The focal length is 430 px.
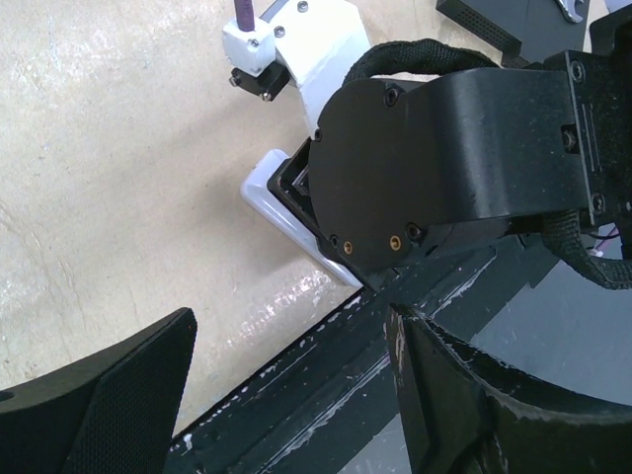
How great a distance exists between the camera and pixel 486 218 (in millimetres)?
99

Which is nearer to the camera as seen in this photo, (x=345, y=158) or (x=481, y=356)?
(x=481, y=356)

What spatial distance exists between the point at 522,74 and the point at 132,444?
0.127 m

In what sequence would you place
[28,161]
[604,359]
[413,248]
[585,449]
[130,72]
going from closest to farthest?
[585,449]
[413,248]
[28,161]
[130,72]
[604,359]

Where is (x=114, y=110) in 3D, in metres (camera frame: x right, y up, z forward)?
(-0.141, 0.089, 0.297)

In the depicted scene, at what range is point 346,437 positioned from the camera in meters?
0.355

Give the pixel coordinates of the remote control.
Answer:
[259,185]

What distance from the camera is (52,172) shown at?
27.9cm

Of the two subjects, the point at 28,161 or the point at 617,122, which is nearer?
the point at 617,122

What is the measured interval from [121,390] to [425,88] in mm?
95

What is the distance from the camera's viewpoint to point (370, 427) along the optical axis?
14.41 inches

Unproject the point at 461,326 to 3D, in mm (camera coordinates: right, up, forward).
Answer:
(144, -88, 416)

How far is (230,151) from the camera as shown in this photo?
0.332 metres

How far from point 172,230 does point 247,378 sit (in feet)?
0.419

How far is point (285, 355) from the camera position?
0.341 metres

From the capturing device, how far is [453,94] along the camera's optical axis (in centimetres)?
9.7

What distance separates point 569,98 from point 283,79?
0.130 meters

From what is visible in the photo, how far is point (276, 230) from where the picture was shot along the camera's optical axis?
1.133 feet
